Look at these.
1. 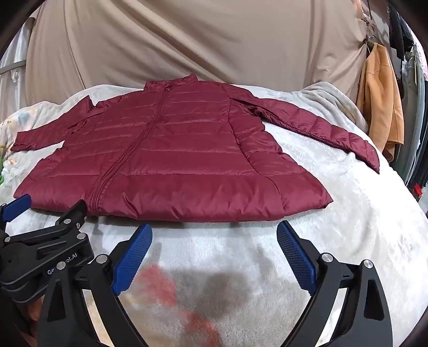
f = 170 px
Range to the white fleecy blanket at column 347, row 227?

0.202m

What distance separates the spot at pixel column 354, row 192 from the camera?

0.249m

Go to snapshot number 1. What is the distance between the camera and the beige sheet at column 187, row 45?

0.402m

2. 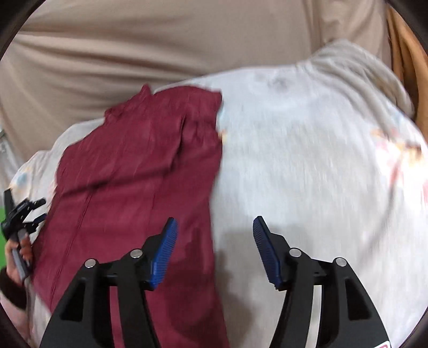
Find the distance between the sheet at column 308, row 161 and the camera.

0.238m

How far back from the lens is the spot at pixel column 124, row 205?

0.245m

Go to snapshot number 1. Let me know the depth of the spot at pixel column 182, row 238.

0.195m

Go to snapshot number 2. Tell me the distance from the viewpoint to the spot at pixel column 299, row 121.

0.280m

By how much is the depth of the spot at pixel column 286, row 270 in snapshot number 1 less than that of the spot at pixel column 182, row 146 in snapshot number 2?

0.127m

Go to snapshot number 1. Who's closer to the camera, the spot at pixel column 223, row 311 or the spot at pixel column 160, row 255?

the spot at pixel column 223, row 311

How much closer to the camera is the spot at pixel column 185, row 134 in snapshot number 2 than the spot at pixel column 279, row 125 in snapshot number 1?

0.063m

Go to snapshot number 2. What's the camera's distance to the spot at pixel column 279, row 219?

0.201m

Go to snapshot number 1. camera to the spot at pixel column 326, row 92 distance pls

0.491m

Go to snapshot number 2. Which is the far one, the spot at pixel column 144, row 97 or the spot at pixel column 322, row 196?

the spot at pixel column 144, row 97

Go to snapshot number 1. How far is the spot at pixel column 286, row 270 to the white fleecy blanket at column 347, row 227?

0.149m

